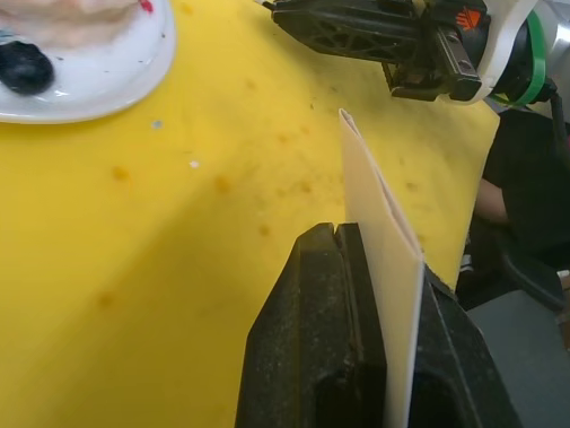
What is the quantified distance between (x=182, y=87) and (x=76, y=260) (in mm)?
80

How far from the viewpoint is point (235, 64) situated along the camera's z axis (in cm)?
19.3

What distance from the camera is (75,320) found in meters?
0.107

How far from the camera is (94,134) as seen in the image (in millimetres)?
134

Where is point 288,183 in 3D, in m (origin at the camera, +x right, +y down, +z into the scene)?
(0.002, -0.013, 0.180)

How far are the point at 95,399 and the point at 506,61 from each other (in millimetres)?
224

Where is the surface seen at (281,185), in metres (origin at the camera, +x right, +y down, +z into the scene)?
(-0.001, -0.012, 0.177)

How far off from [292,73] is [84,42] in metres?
0.112

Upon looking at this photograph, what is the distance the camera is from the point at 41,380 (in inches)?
3.88

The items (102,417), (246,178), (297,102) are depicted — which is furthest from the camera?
(297,102)

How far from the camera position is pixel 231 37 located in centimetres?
20.1

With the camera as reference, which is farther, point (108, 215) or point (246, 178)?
point (246, 178)

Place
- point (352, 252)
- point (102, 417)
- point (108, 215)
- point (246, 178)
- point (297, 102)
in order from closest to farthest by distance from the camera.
point (352, 252), point (102, 417), point (108, 215), point (246, 178), point (297, 102)

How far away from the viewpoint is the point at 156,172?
5.56 inches

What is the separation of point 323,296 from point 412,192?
0.186 metres

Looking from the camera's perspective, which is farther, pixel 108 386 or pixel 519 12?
pixel 519 12

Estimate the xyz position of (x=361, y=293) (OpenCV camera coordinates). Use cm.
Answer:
(1.2, 1.2, 6.7)

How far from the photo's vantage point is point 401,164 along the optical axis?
0.246 m

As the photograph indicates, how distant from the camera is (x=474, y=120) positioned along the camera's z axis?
0.374 metres

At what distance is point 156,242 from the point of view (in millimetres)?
130

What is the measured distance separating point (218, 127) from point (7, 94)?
0.073m

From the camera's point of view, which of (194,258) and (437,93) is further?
(437,93)
